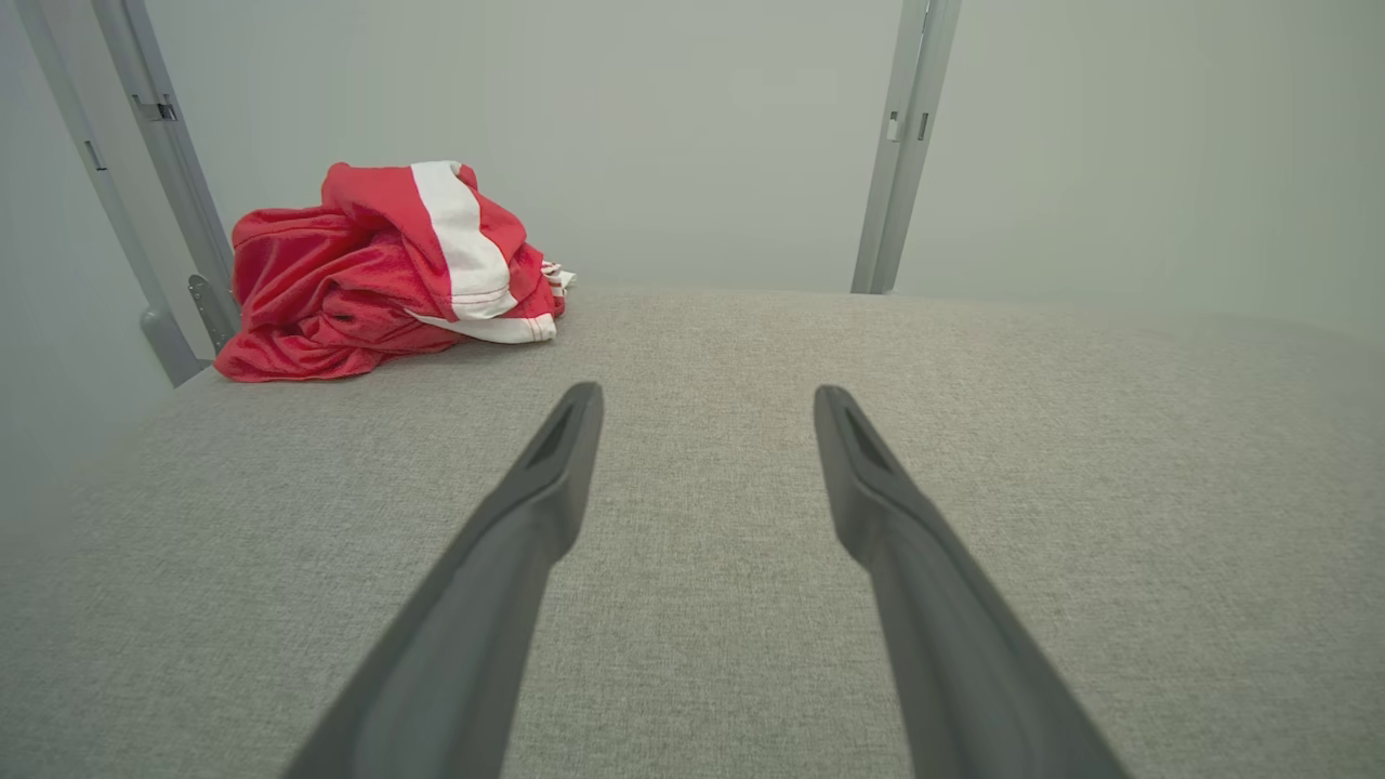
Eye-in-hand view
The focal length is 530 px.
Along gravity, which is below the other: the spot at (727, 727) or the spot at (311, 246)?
spot at (727, 727)
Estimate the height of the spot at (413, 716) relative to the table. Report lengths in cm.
14
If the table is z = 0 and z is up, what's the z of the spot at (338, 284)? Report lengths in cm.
5
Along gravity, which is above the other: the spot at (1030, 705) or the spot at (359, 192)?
spot at (1030, 705)
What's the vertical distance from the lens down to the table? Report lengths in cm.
20
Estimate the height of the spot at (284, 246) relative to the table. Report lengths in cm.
7
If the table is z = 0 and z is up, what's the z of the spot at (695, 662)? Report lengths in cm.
0
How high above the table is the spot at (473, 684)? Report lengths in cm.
14
